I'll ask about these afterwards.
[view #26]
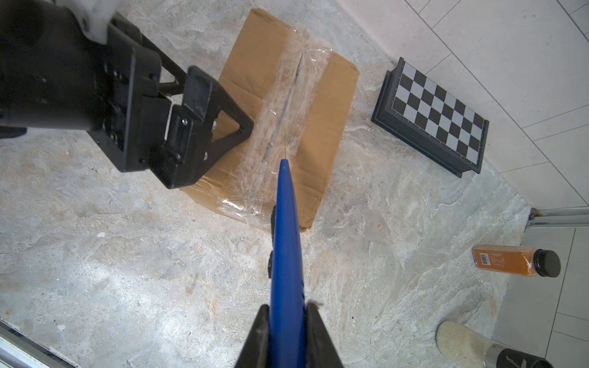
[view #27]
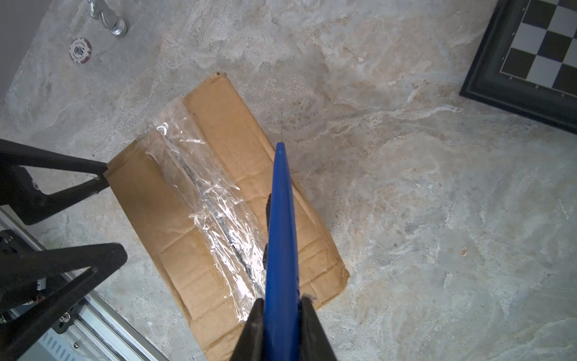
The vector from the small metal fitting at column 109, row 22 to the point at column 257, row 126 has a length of 36 centimetres.
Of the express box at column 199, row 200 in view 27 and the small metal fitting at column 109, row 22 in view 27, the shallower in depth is the express box.
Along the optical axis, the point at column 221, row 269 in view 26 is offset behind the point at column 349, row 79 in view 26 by 9 centimetres.
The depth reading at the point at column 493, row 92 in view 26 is 42 centimetres.
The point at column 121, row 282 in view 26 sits 28 centimetres from the camera.
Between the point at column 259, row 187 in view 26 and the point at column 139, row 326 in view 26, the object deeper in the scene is the point at column 139, row 326 in view 26.
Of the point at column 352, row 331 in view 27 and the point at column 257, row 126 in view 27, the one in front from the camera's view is the point at column 257, row 126 in view 27.
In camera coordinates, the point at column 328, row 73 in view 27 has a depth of 30 centimetres.
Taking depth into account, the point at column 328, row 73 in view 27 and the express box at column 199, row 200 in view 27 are 26 centimetres apart.
